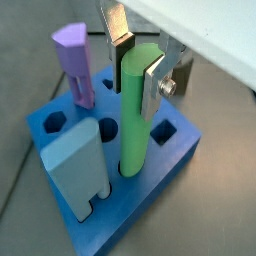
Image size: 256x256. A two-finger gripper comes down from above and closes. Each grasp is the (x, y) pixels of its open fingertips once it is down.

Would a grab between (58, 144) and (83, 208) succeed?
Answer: Yes

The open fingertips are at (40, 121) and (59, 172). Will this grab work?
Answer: No

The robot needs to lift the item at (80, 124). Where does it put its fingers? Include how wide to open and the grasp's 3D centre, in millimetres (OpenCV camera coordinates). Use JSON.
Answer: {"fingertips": [[38, 190], [115, 139]], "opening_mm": 83, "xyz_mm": [-46, 26, 160]}

